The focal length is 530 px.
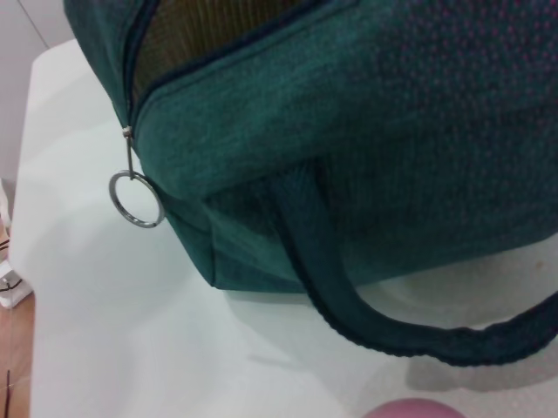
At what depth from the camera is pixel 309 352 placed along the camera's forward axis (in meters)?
0.273

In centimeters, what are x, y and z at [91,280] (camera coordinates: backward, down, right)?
(-35.4, 4.7, -12.8)

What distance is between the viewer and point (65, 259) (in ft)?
1.233

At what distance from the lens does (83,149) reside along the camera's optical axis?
0.476 m

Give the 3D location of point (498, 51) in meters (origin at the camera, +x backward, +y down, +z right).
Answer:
(-0.138, -0.041, 0.055)

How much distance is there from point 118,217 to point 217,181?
25.7 cm

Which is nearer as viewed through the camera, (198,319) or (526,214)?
(526,214)

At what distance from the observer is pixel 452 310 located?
0.877ft

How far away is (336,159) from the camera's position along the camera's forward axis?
0.508ft

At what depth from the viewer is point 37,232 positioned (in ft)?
1.333

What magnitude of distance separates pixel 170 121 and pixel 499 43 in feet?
0.326

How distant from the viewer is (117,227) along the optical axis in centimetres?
38.7

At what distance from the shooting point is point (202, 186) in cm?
16.3

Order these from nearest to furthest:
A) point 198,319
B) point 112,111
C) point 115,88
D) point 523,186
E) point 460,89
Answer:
point 460,89
point 523,186
point 115,88
point 198,319
point 112,111

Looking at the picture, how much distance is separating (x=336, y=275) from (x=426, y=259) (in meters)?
0.050

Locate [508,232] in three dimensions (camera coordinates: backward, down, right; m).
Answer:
(-0.194, 0.008, 0.082)

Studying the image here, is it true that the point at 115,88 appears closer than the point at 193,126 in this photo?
No

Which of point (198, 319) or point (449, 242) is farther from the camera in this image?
point (198, 319)

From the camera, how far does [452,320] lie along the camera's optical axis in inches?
10.38

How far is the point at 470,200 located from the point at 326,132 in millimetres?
57

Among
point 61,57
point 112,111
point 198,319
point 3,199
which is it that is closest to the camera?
point 198,319

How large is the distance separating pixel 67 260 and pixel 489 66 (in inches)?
12.65

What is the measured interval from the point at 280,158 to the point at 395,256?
0.225 feet
